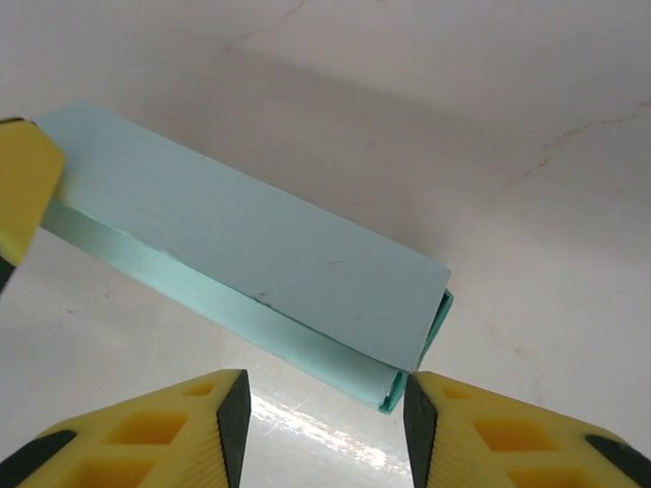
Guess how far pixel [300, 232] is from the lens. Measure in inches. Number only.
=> 4.9
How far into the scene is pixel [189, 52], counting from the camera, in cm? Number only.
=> 25.1
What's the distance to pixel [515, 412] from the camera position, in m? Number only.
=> 0.071
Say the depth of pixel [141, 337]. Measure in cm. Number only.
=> 25.4
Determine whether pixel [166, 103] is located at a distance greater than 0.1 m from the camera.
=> yes
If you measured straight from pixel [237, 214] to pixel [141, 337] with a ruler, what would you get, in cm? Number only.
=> 17.0
